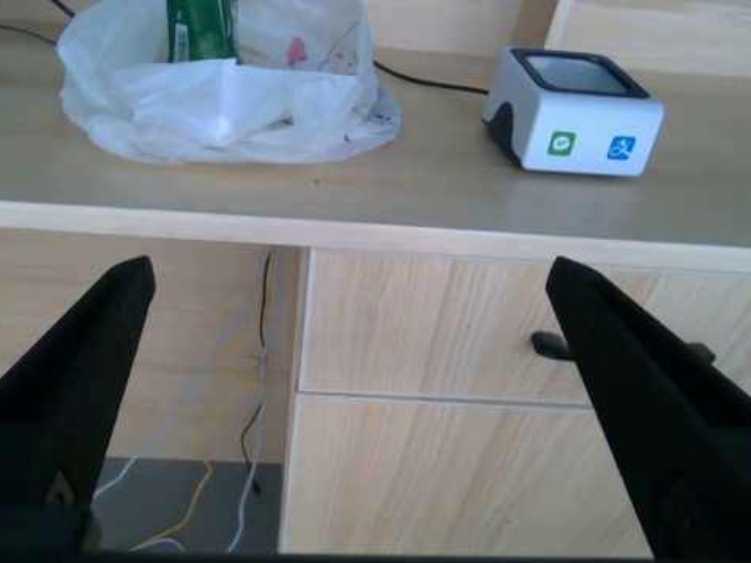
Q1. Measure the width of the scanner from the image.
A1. 13.3 centimeters

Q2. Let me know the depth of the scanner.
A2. 35.1 centimeters

